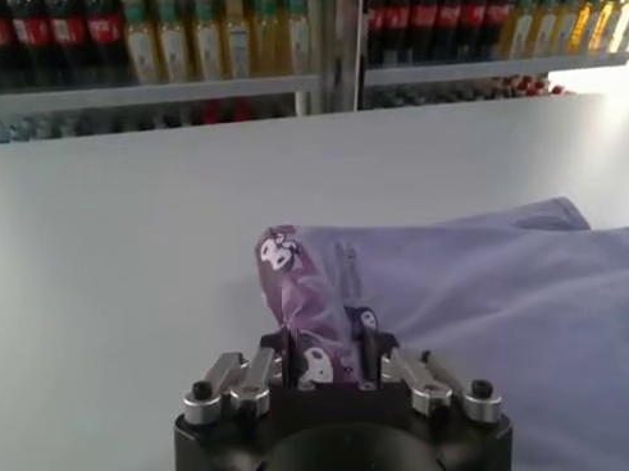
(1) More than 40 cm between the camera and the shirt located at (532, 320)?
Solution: nope
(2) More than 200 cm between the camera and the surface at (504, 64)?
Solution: nope
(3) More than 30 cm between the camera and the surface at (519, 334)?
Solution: nope
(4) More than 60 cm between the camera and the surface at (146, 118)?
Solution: yep
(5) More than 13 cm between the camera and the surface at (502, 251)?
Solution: yep
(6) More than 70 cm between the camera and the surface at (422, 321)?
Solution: nope
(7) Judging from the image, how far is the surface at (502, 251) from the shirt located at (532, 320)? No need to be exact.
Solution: 7 cm
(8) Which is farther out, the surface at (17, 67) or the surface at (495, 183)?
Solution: the surface at (17, 67)
